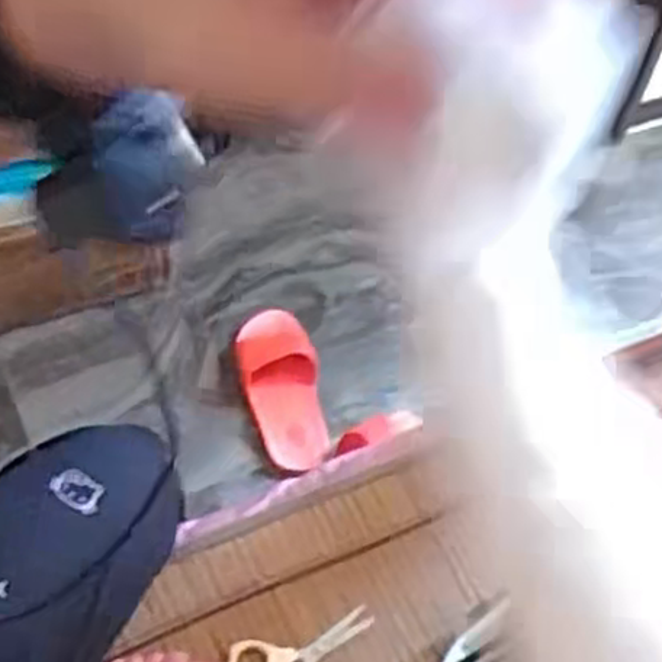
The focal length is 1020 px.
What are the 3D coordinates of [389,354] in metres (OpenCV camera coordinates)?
(0.073, 0.032, 1.311)

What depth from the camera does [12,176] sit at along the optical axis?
118.5 cm

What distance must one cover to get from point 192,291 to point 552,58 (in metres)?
1.273

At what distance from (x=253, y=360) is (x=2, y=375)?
0.312 m

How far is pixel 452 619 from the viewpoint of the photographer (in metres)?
0.723

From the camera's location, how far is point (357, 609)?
28.28 inches

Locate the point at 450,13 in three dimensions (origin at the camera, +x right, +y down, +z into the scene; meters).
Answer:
(0.020, -0.054, 0.178)

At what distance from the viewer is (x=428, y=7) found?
18.0 cm

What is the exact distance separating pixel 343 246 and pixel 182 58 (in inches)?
47.39

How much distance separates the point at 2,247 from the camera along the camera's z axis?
3.859 ft

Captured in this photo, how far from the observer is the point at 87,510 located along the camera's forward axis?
656 mm

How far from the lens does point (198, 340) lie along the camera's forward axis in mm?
1333

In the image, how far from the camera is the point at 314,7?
0.198 meters

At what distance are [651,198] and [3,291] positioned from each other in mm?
957

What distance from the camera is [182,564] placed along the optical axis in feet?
2.388

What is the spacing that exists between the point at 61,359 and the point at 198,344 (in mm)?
176

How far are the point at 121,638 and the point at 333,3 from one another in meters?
0.596

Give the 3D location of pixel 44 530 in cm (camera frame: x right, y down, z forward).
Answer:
(-18.6, 12.9, 64.3)
